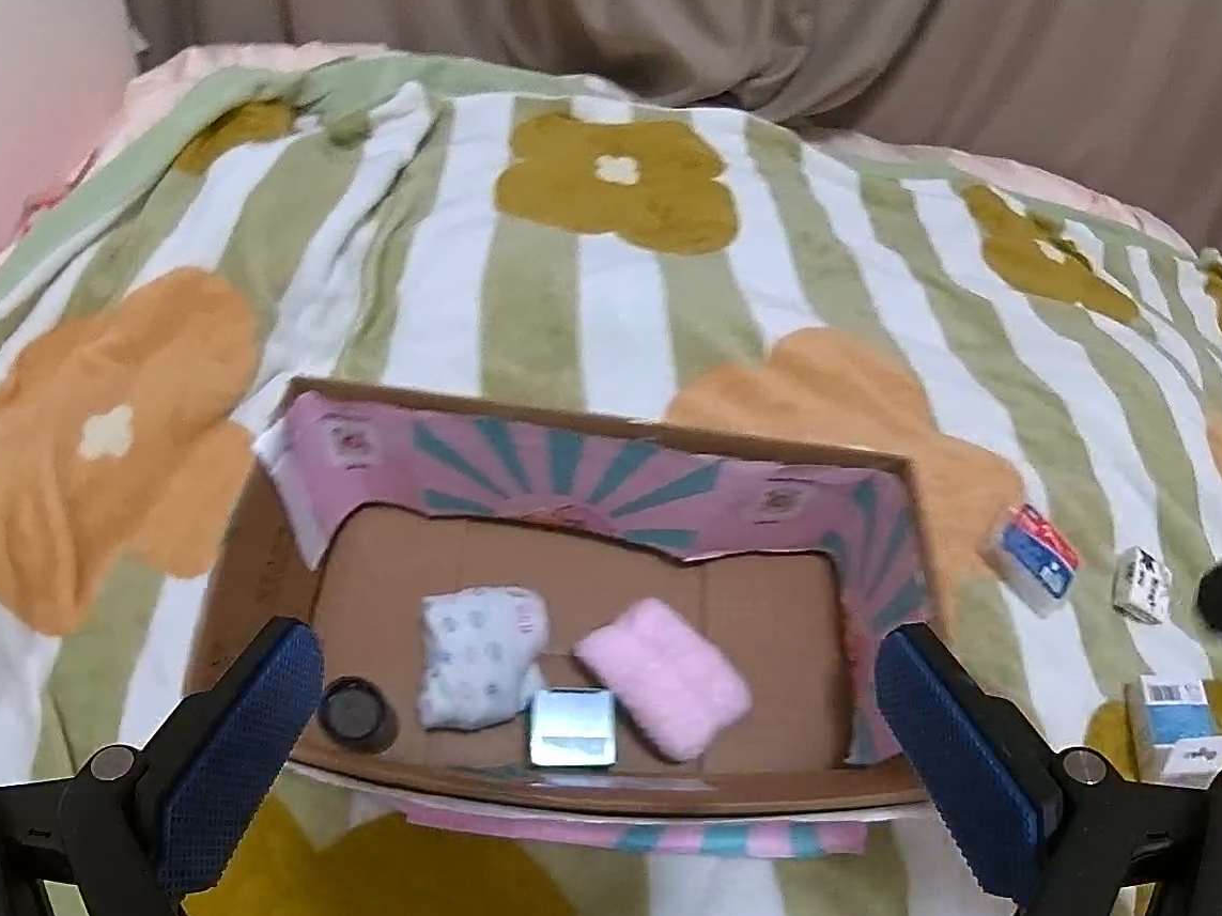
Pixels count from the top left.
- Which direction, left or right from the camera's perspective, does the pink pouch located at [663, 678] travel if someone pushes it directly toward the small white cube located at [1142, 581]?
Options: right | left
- right
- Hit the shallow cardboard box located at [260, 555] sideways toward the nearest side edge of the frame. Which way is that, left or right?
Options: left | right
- left
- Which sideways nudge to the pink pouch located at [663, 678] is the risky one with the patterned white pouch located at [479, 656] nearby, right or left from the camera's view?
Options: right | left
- left
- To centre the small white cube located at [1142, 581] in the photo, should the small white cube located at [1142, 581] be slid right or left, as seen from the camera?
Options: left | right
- left
